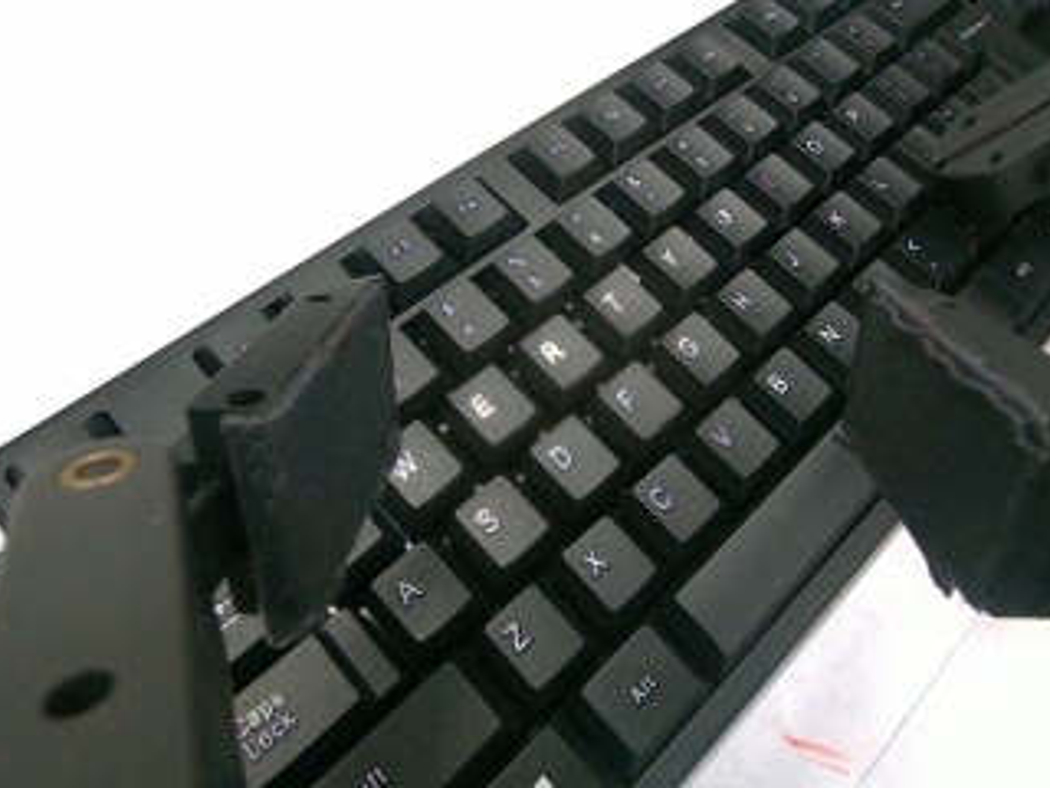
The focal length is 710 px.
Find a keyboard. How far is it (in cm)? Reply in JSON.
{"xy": [625, 530], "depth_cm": 13.7}
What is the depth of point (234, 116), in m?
0.19
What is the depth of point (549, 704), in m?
0.12
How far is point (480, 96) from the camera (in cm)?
20.9
